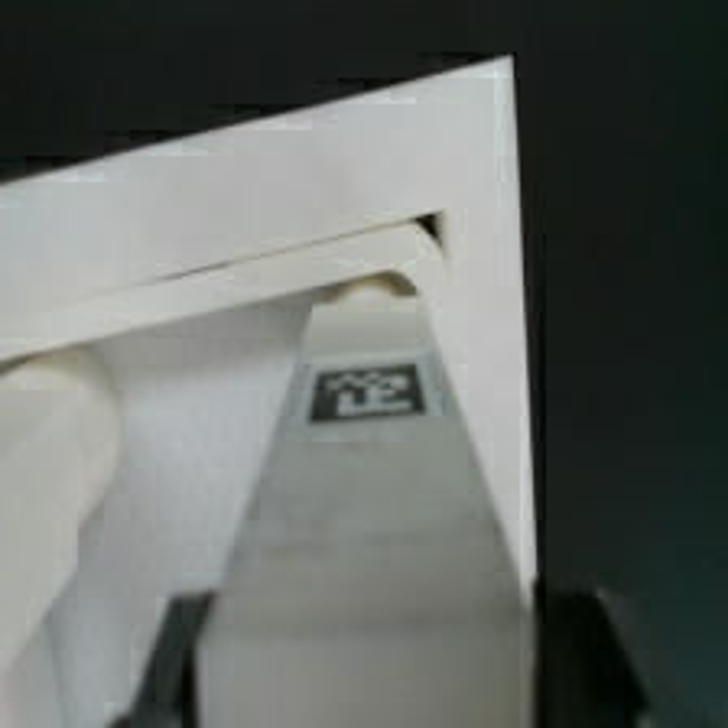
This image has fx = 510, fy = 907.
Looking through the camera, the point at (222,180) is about 14.4 cm away.
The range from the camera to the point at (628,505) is 18.4 cm.
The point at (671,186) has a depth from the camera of 17.1 cm.
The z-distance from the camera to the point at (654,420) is 18.0 cm.
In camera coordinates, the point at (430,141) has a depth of 14.3 cm.
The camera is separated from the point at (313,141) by 14.3 cm.
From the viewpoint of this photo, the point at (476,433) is 15.4 cm away.
